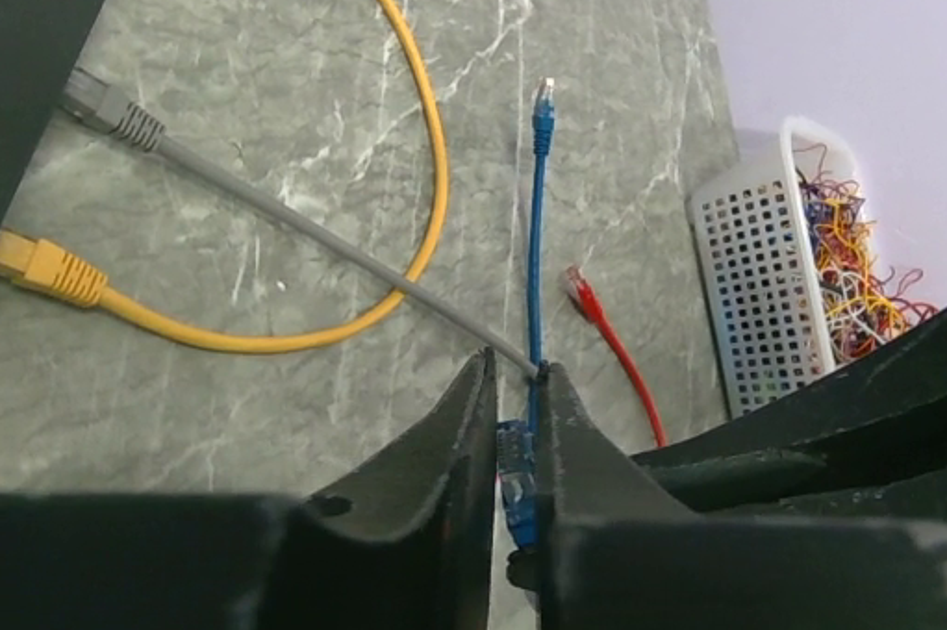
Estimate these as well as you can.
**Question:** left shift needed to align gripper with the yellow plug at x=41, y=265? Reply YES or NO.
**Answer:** YES

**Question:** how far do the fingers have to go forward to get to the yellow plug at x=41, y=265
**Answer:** Counting only the direction the gripper points, the yellow plug at x=41, y=265 is ahead of the jaw tips by 2.1 in.

